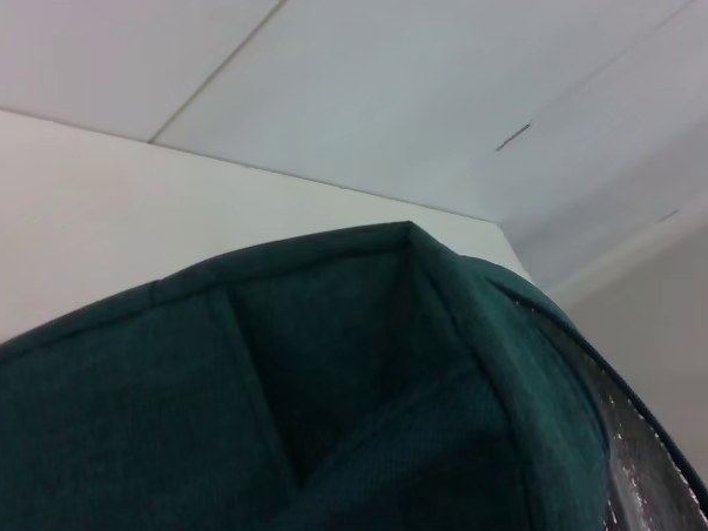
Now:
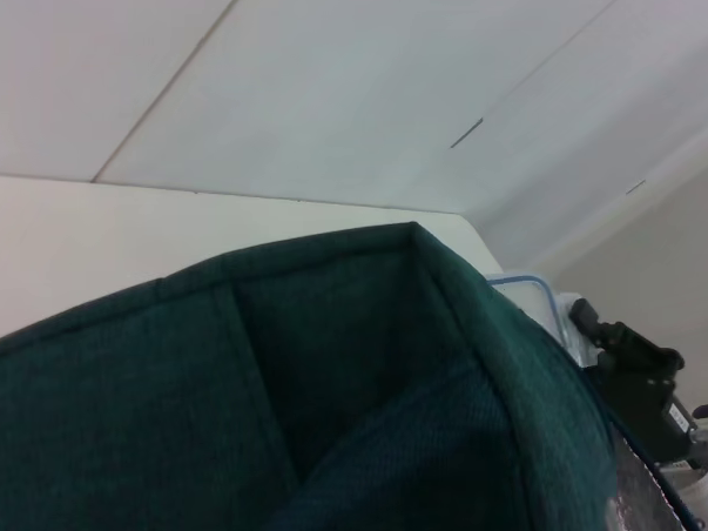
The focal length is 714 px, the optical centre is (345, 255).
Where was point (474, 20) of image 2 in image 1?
[536, 20]
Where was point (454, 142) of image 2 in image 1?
[499, 146]
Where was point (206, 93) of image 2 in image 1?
[268, 65]
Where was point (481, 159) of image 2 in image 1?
[523, 167]
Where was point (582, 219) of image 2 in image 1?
[614, 243]
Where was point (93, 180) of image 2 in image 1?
[150, 141]
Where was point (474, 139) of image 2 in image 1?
[519, 145]
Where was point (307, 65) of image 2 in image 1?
[368, 47]
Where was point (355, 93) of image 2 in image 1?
[410, 82]
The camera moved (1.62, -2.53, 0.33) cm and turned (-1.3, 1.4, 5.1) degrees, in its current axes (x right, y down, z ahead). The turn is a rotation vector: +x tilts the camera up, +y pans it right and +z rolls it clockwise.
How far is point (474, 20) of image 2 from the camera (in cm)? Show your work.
Same point in image 1: (536, 20)
Lens distortion: small
Corrected for the turn = (536, 20) rotated by (1.3, -1.4, -5.1) degrees = (497, -12)
Shift in y = -12 − 20 = -32 px
Pixels from centre = -12 − 255 = -267 px
Depth = (focal length × move down − pixels from centre × move ahead) / shift = (714 × (-2.53) − (-267) × 0.33) / (-32) = (-1806.42 − (-88.11)) / (-32) = -1718.31 / (-32) = 53.7 cm
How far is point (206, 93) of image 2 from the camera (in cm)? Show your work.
Same point in image 1: (268, 65)
Lens distortion: small
Corrected for the turn = (268, 65) rotated by (1.3, -1.4, -5.1) degrees = (232, 55)
Shift in y = 55 − 93 = -38 px
Pixels from centre = 55 − 255 = -200 px
Depth = (focal length × move down − pixels from centre × move ahead) / shift = (714 × (-2.53) − (-200) × 0.33) / (-38) = (-1806.42 − (-66)) / (-38) = -1740.42 / (-38) = 45.8 cm
